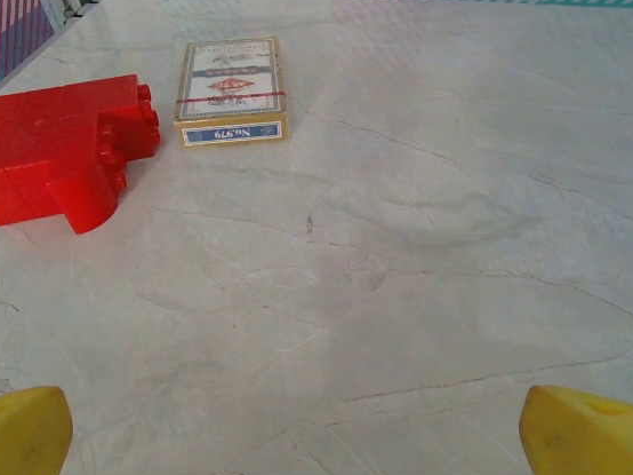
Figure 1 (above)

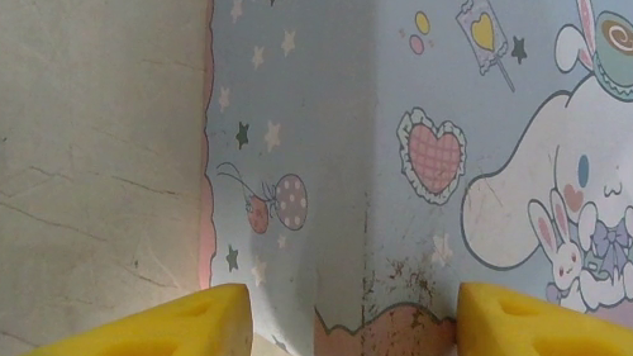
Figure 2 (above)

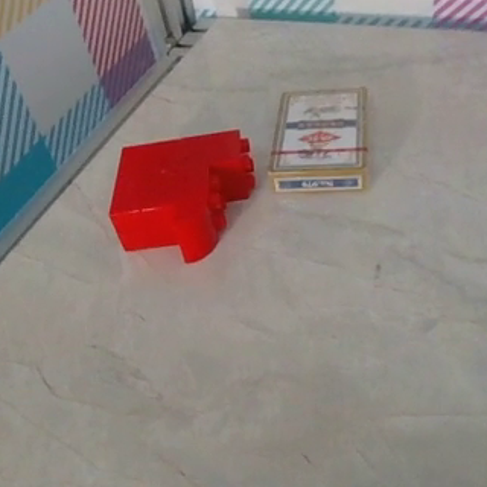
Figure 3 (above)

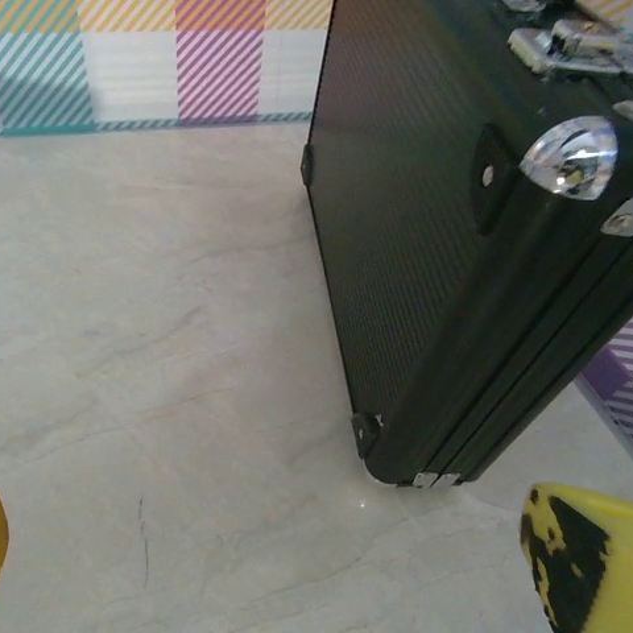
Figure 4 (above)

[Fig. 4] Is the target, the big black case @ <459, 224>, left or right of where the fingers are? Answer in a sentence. I'd say right.
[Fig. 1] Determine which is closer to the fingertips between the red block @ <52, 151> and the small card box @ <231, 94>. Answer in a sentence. The red block, it's closer.
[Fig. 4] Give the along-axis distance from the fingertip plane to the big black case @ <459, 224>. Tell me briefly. Approximately 4.0 inches.
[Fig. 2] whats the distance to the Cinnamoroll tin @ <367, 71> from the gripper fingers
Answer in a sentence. The Cinnamoroll tin @ <367, 71> is 1.8 inches away.
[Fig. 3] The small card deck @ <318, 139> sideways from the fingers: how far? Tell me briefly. 1.8 inches to the right.
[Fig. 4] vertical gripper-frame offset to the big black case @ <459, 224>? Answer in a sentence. Go 1.0 inches up.
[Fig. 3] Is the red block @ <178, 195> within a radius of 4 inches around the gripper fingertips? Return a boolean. false
